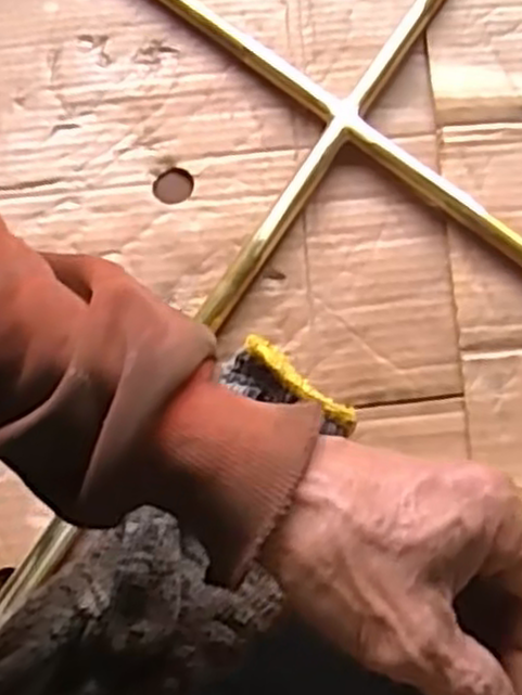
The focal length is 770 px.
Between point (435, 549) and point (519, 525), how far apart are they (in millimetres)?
37

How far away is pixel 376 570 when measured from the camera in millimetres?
284

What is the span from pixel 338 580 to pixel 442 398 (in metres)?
0.191

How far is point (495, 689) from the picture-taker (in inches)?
11.87

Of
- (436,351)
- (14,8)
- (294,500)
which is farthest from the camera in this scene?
(14,8)

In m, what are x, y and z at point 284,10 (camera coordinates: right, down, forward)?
(0.014, -0.234, 0.508)

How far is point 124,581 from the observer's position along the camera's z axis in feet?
1.379

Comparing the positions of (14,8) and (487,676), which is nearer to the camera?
(487,676)

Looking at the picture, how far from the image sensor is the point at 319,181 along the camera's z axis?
480 millimetres

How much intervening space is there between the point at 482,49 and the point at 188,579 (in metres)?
0.357

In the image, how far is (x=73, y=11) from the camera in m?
0.527

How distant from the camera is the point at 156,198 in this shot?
495 mm

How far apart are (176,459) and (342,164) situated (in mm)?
254

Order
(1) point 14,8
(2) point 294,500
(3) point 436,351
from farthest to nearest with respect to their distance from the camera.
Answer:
(1) point 14,8 → (3) point 436,351 → (2) point 294,500

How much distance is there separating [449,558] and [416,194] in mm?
240

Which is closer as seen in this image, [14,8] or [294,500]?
[294,500]

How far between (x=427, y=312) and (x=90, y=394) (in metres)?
0.233

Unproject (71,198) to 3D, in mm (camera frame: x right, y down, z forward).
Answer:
(-118, -96, 502)

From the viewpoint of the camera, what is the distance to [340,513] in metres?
0.285

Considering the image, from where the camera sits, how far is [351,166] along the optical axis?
0.478m

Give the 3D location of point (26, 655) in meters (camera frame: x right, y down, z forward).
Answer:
(-0.106, 0.137, 0.434)

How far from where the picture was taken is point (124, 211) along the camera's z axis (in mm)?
494
